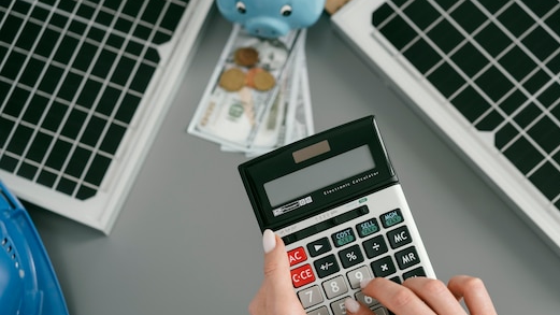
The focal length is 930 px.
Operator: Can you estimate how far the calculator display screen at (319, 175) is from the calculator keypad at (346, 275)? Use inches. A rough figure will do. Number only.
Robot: 3
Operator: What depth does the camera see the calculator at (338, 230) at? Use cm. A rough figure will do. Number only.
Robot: 70
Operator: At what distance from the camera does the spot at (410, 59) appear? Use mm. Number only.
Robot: 842
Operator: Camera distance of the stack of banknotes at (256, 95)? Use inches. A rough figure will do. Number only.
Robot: 35
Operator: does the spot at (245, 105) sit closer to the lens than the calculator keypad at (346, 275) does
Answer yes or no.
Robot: no
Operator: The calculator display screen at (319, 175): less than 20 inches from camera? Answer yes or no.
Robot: no
